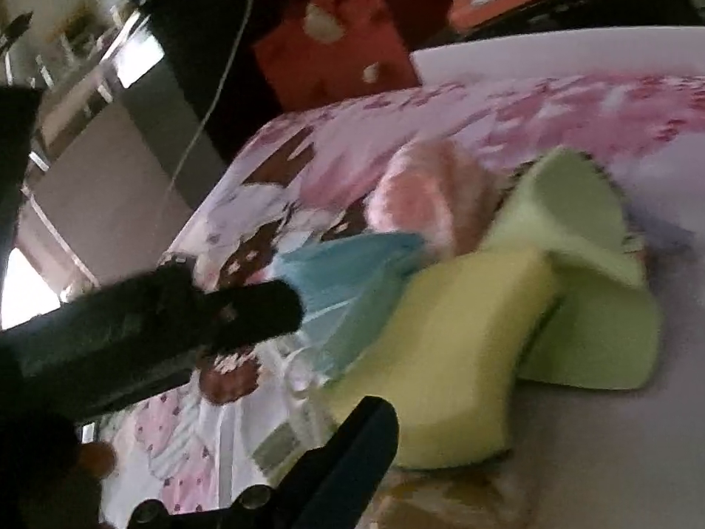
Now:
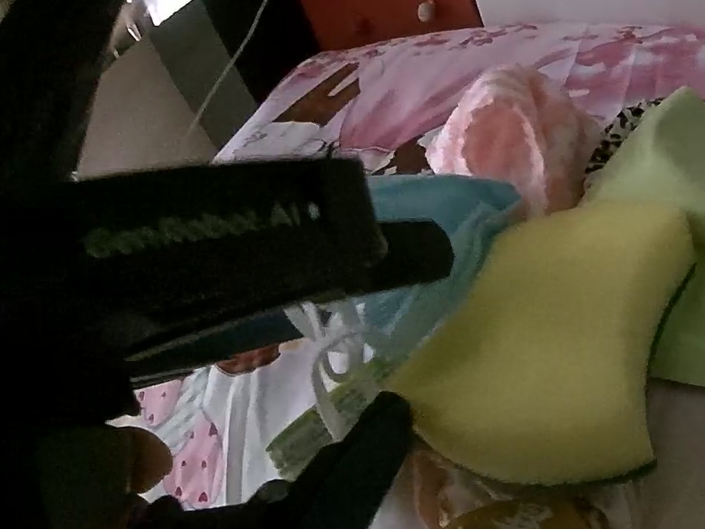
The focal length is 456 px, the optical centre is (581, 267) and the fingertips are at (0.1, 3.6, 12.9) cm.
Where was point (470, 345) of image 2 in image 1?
[382, 367]
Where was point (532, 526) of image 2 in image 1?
[439, 493]
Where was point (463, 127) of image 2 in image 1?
[384, 192]
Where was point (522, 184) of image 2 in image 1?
[433, 235]
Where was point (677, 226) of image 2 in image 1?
[537, 264]
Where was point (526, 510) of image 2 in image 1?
[434, 483]
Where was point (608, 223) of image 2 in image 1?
[487, 264]
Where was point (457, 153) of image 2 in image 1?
[382, 212]
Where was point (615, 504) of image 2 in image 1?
[502, 478]
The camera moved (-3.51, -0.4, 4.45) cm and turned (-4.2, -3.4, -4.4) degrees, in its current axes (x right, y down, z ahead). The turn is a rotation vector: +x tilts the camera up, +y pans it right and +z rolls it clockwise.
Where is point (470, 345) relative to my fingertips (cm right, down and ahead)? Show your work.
Same point in image 1: (382, 367)
Lens distortion: too large to triangulate
Depth by eye ~ 12.1 cm
Right of the camera ~ -3.1 cm
Down from the camera ~ 2.1 cm
Offset = (right, down, depth) - fingertips = (-3.1, 2.1, 12.1) - (0.1, 3.6, 12.9) = (-3.2, -1.5, -0.8) cm
Between the fingers? maybe
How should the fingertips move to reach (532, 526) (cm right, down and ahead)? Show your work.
Same point in image 1: (439, 493)
Lens distortion: large, but it mostly cancels out here
Corrected for the turn = (439, 493) rotated by (4.2, 3.4, 4.4) degrees = (457, 440)
Disparity in y = 440 - 526 = -86 px
Pixels from centre = 440 - 267 = 173 px
Depth = (focal length * move down - pixels from centre * move ahead) / disparity = (456 * (-0.4) - 173 * 4.45) / (-86) = (-182.4 - 769.85) / (-86) = -952.25 / (-86) = 11.1 cm
Right of the camera ~ -1.4 cm
Down from the camera ~ 7.1 cm
Offset = (right, down, depth) - fingertips = (-1.4, 7.1, 11.1) - (0.1, 3.6, 12.9) = (-1.5, 3.5, -1.8) cm
Between the fingers? no
